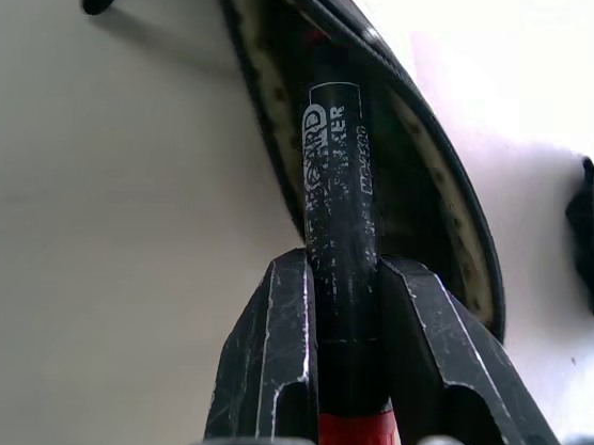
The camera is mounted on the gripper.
Please compute the straight-line distance between the red marker @ (335, 176) and point (299, 340). Measure in meters.
Answer: Approx. 0.047 metres.
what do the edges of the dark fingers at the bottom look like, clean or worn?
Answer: They look worn, with pale scuffs and scratches along the edges.
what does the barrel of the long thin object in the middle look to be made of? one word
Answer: Plastic
How far back from the lens is the red marker @ (335, 176), in meters?
Answer: Approx. 0.099 metres.
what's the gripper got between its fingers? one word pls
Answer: Marker
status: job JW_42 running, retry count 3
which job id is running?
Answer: The running job is JW_42.
How far do you reckon point (292, 311) is from point (8, 205), in meters?
Answer: Approx. 0.093 metres.
